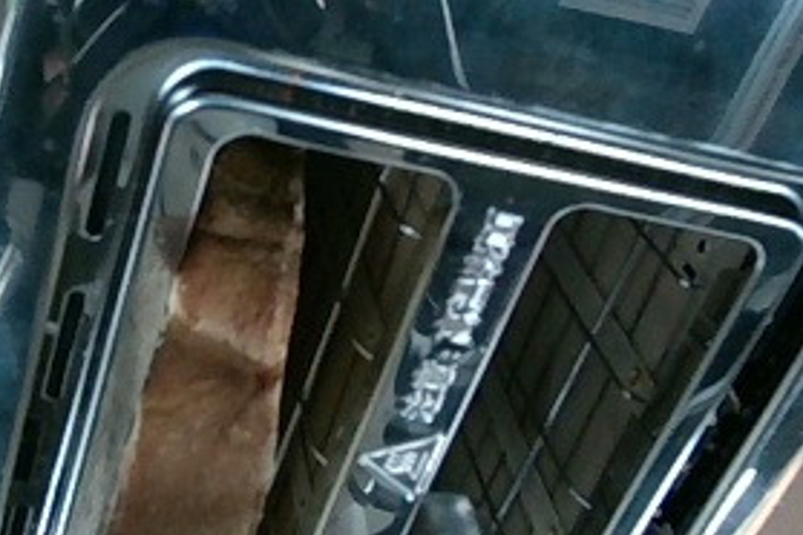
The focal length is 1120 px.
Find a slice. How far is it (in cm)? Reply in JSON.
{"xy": [188, 490], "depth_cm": 13.8}
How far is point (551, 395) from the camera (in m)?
0.208
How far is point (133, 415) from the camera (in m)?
0.146
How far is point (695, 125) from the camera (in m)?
0.156
